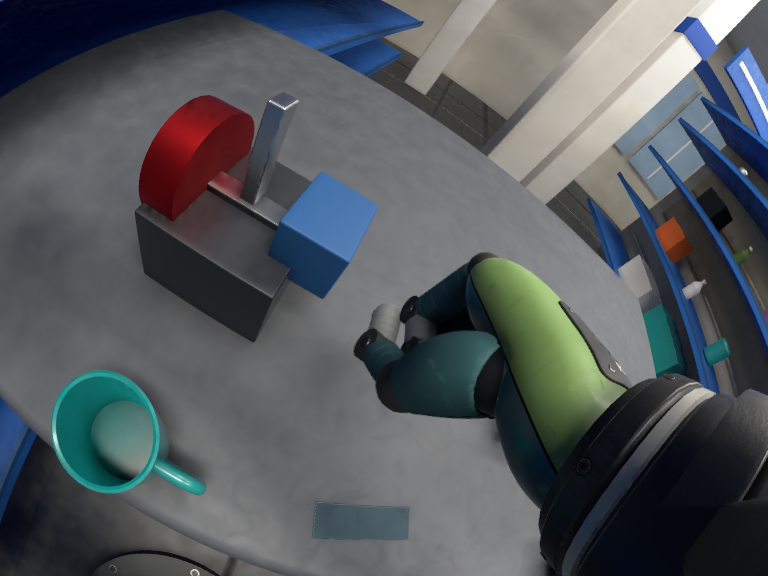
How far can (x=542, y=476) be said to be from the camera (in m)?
0.064

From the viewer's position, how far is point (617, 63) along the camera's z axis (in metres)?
1.138

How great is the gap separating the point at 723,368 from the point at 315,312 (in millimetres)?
2731

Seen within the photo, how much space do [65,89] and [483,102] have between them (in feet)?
15.811

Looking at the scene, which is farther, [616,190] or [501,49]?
[616,190]

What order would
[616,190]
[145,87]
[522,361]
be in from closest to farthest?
[522,361] → [145,87] → [616,190]

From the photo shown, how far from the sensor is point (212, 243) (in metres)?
0.221

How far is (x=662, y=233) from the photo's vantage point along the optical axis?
2.095 meters

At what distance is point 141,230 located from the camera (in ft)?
0.699

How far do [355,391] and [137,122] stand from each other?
45.0 centimetres

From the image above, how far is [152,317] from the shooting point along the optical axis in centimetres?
25.2

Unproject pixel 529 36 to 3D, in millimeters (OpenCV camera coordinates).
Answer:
(1870, -3233, 3208)

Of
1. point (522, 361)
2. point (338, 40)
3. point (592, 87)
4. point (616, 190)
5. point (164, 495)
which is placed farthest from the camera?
point (616, 190)

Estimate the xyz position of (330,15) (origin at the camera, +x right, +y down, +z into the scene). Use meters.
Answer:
(-0.256, -1.306, 1.234)

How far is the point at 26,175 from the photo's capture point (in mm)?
219

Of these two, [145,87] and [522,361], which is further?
[145,87]

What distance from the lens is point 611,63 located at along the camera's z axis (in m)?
1.152

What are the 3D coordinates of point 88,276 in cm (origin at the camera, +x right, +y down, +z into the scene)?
(-27.7, -1.1, 23.1)

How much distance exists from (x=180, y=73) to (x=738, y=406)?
685 mm

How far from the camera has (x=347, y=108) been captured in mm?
584

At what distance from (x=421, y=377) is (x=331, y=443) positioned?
8.42 inches

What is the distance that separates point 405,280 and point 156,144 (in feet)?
1.045

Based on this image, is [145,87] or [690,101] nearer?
[145,87]
